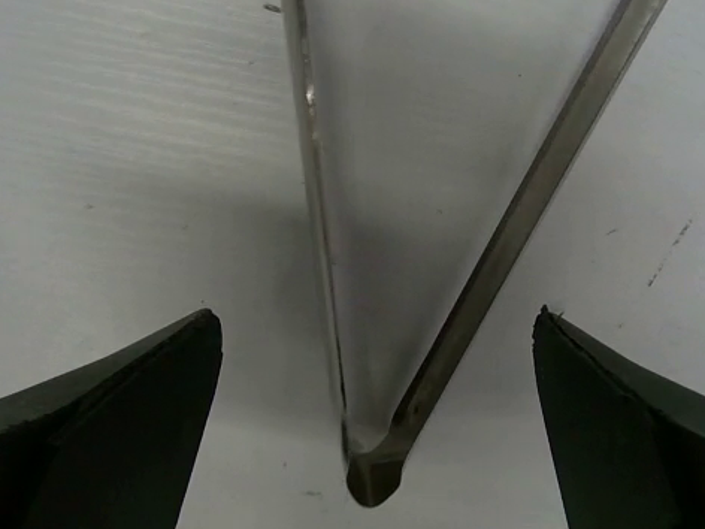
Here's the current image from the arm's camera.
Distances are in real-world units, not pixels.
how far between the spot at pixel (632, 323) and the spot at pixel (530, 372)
approximately 3.9 cm
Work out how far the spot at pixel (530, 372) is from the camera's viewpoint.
approximately 20.4 cm
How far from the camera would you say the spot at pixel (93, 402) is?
approximately 9.3 cm
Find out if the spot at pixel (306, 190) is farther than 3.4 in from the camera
yes
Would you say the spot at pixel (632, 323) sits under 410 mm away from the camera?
yes
